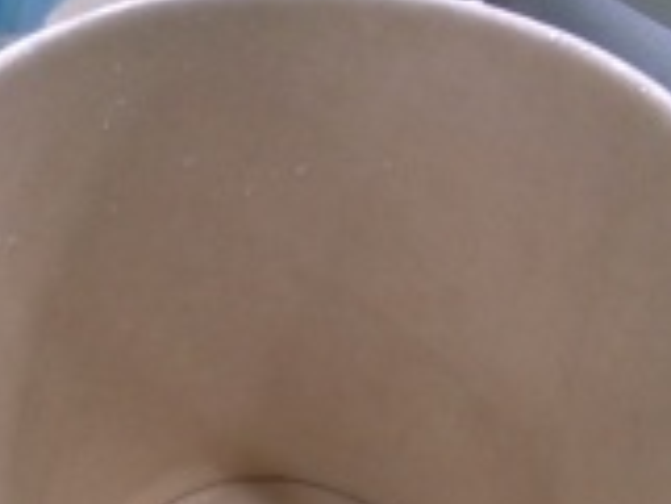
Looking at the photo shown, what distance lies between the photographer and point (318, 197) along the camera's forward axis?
4.51 inches

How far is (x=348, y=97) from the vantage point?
103mm

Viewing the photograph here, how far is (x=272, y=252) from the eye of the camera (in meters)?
0.12

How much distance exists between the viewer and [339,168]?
0.11m
